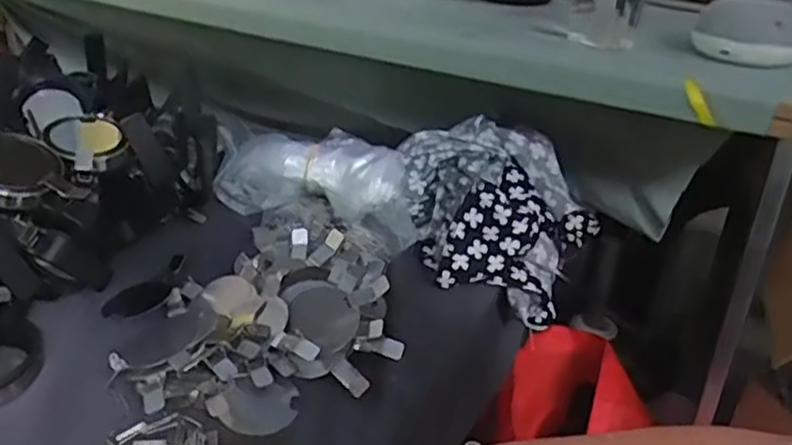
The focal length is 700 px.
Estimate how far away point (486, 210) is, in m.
0.611
